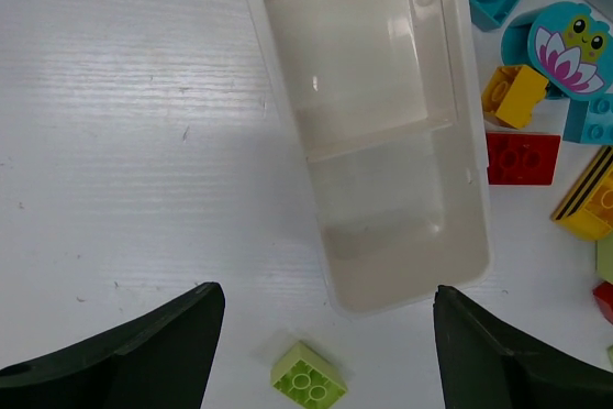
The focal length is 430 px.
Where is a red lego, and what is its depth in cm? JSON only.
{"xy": [522, 158], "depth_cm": 27.2}
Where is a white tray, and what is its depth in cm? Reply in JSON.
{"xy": [368, 55], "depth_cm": 25.4}
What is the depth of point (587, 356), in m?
0.361
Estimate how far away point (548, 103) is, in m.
0.282
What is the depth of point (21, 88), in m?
0.238
